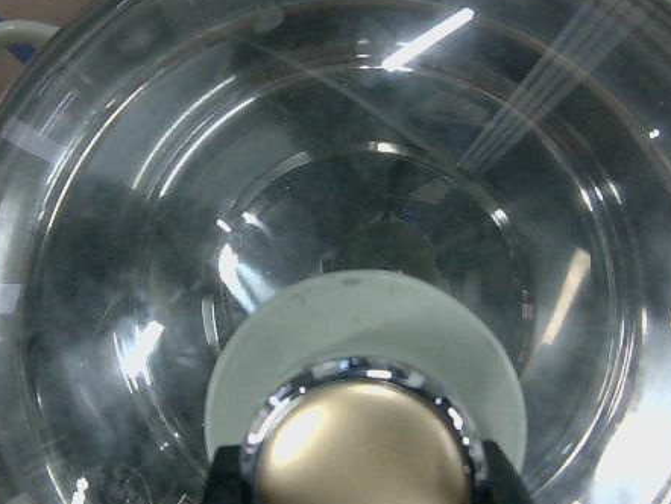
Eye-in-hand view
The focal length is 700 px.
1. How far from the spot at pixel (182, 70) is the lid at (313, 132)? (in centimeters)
5.9
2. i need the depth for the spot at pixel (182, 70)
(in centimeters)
21.7
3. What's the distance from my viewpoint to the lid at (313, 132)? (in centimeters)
25.9
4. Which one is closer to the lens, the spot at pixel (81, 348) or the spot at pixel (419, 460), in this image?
spot at pixel (419, 460)
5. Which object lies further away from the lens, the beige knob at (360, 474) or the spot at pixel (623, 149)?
spot at pixel (623, 149)
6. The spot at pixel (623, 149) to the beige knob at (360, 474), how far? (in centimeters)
14.3
